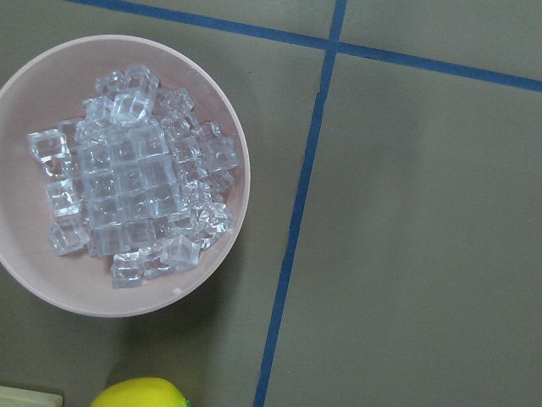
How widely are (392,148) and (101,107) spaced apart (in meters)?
0.258

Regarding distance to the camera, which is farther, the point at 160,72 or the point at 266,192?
the point at 266,192

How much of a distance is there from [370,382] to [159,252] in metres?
0.233

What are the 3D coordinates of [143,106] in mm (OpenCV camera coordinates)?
(-103, -77, 314)

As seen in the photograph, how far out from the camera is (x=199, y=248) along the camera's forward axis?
12.77 inches

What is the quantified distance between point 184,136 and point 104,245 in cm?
11.1

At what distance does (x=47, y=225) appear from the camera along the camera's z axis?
328 mm

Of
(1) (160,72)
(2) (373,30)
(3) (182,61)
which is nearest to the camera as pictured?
(3) (182,61)

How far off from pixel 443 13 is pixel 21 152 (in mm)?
390

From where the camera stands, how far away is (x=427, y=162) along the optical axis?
0.368 metres

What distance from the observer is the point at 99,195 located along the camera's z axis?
0.320 m

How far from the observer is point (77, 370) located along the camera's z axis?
1.247 feet

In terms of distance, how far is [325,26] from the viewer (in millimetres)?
369

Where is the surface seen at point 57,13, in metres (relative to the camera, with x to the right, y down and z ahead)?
(-0.207, -0.182, 0.375)

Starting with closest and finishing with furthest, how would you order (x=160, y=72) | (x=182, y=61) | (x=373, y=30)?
(x=182, y=61) < (x=160, y=72) < (x=373, y=30)

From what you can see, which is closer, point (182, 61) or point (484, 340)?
point (182, 61)

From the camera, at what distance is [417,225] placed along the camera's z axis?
0.369 m

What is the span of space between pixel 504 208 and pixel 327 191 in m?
0.166

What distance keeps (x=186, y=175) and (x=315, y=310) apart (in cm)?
17.6

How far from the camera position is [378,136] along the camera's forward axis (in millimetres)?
369

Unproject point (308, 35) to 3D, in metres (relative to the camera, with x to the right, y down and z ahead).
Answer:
(0.035, -0.157, 0.369)

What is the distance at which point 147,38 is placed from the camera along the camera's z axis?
37.3 cm

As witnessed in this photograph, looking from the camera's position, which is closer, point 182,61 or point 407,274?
point 182,61
